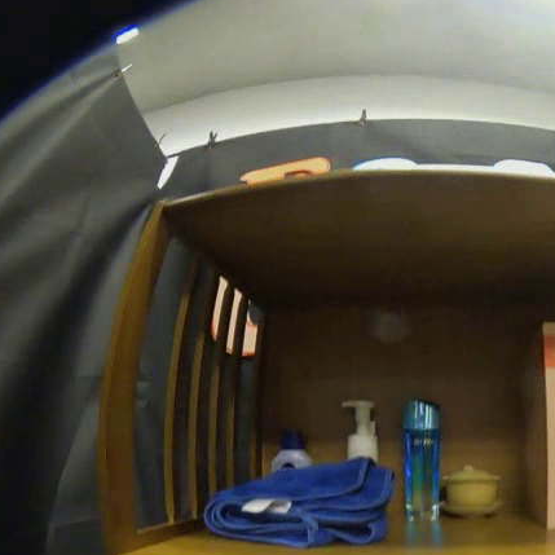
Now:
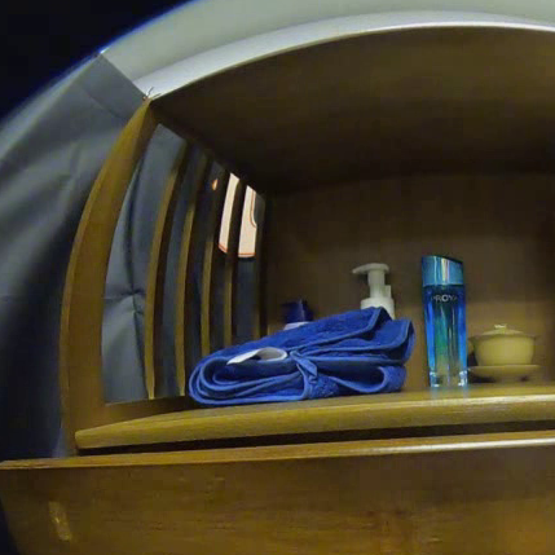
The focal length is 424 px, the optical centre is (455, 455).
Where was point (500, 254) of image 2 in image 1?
[473, 389]
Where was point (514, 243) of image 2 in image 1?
[487, 378]
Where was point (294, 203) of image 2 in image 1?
[290, 321]
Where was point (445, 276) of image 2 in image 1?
[424, 420]
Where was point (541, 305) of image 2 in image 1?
[507, 443]
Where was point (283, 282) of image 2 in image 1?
[279, 403]
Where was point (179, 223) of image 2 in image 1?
[190, 354]
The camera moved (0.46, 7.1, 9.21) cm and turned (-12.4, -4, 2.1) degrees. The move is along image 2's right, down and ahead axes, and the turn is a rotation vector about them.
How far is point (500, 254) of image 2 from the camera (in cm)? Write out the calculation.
Match in image 1: (473, 389)
Lens distortion: too large to triangulate
Depth by eye ≈ 53.9 cm
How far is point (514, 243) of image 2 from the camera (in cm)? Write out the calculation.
Match in image 1: (487, 378)
Lens distortion: too large to triangulate
Depth by eye ≈ 53.5 cm
